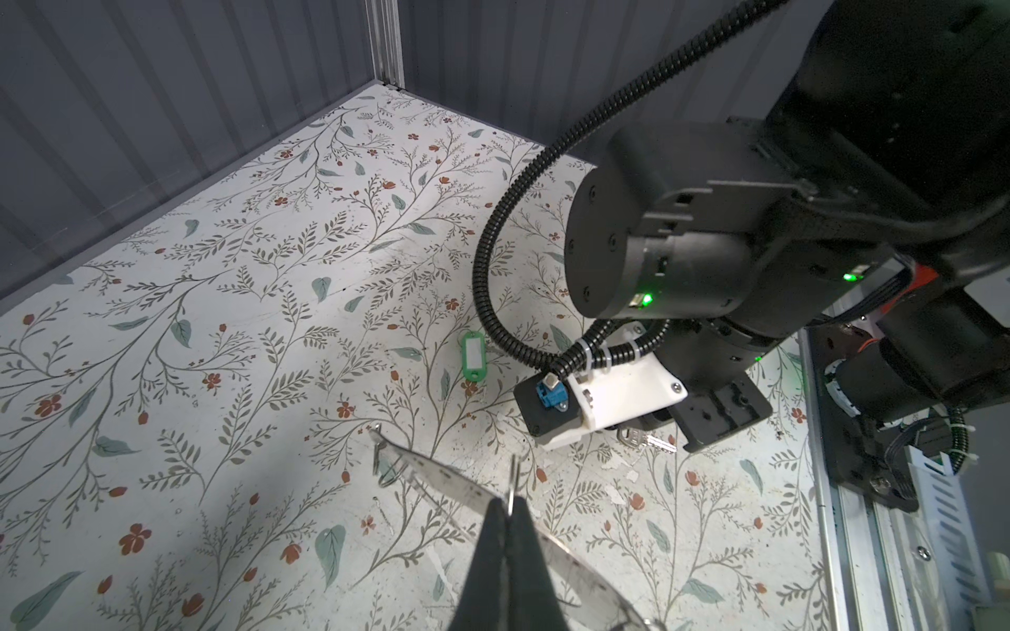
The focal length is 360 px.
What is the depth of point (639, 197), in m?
0.117
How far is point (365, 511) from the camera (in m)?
0.260
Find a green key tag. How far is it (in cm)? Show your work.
Location: (475, 358)
Endpoints: (472, 331), (475, 382)
Size in pixels = sqrt((475 - 472)**2 + (382 - 331)**2) = 51 px
Actual size ~ 4.7 cm
Distance = focal length * actual size / size in pixels = 360 * 4.7 / 51 = 33.2 cm
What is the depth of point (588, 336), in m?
0.187
